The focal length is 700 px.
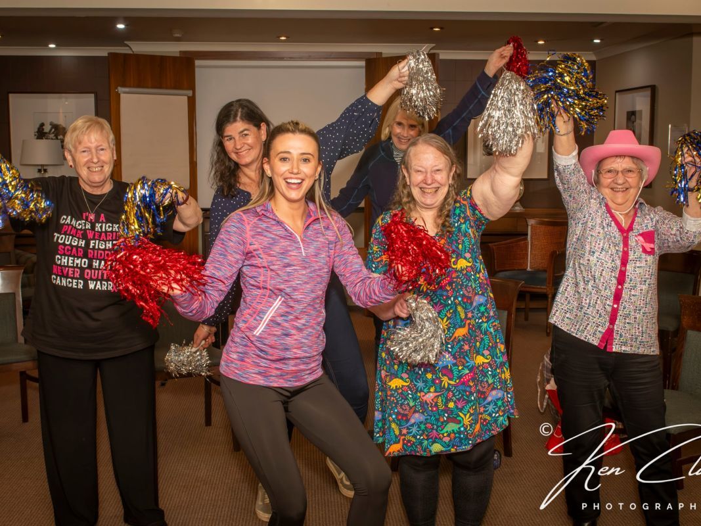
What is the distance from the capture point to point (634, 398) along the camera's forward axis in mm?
2491

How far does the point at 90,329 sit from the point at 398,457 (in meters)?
1.62

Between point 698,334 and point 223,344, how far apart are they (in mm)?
2749

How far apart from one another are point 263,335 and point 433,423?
65cm

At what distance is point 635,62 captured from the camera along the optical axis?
7849mm

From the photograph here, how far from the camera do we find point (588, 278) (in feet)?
8.23

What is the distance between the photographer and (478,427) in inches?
89.0

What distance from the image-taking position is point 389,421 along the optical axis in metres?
2.33

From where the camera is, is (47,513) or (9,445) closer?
(47,513)

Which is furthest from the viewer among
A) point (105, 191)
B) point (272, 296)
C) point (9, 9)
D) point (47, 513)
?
point (9, 9)

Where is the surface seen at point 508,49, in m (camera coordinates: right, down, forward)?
(0.55, -0.75, 2.46)

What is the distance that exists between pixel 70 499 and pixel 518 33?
6.36 metres

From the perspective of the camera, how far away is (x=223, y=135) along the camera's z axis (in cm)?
275

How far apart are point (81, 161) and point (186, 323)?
201 centimetres

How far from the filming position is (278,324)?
2044mm

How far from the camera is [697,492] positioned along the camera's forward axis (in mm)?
3192

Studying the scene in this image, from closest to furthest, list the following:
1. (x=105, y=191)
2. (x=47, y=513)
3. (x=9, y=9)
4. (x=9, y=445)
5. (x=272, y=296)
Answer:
(x=272, y=296) → (x=105, y=191) → (x=47, y=513) → (x=9, y=445) → (x=9, y=9)

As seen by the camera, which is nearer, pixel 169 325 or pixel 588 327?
pixel 588 327

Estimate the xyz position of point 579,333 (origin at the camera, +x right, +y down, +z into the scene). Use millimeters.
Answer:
(815, 249, 2507)

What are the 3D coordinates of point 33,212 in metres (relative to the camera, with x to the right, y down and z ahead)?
(-1.06, -0.17, 2.33)

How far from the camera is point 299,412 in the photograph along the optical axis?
2.05 meters

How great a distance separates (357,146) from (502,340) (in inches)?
37.6
